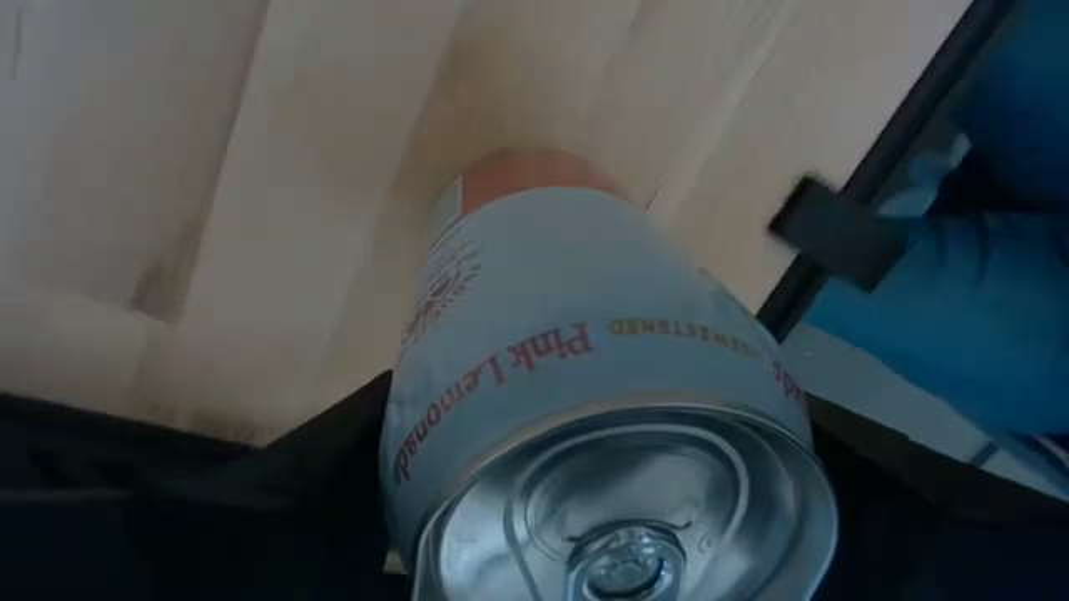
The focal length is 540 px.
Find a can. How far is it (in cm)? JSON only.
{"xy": [603, 474], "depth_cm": 6.9}
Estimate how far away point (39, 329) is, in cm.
16.7
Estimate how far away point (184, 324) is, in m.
0.18
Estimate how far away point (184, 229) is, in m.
0.16
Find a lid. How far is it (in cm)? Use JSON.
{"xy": [662, 503], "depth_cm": 7.2}
